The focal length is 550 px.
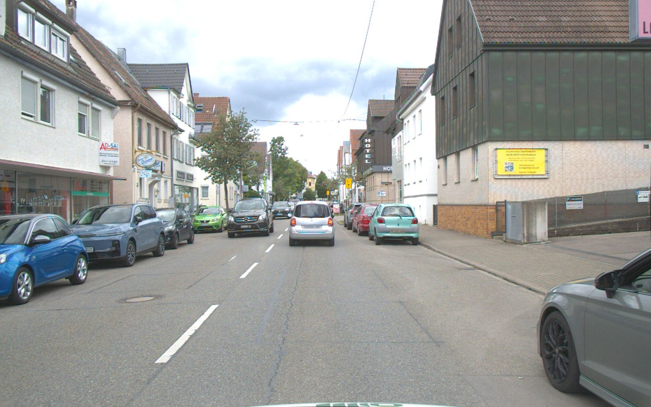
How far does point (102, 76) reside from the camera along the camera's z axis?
28.3m

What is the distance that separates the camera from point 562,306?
4558mm

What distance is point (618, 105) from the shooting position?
2055 cm

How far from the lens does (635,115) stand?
20.6 m

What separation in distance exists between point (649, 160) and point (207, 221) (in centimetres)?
2112

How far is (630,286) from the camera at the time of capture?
3.90 meters

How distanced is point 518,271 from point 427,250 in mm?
6436

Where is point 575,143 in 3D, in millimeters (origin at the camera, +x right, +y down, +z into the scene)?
(9211, -2011, 20569)

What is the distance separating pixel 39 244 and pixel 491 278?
8.77 m

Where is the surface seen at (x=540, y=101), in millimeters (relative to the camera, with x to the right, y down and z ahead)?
(7821, -3512, 20451)

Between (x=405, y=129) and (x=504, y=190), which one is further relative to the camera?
(x=405, y=129)

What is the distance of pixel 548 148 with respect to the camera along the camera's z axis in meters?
20.5

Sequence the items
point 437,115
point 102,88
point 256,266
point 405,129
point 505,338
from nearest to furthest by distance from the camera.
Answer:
point 505,338
point 256,266
point 102,88
point 437,115
point 405,129

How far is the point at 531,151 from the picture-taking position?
20512 millimetres

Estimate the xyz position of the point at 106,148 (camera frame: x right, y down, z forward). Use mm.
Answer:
(-9779, -2159, 23858)

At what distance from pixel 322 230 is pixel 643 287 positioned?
1524 centimetres

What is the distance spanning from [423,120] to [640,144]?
44.2 ft

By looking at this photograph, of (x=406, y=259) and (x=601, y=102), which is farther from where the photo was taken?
(x=601, y=102)

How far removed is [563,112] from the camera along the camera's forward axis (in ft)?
67.3

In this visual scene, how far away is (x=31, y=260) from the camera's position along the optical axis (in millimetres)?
9534

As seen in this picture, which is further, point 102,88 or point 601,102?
point 102,88

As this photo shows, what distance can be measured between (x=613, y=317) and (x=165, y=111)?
35759mm

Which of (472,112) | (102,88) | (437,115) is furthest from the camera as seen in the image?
(437,115)
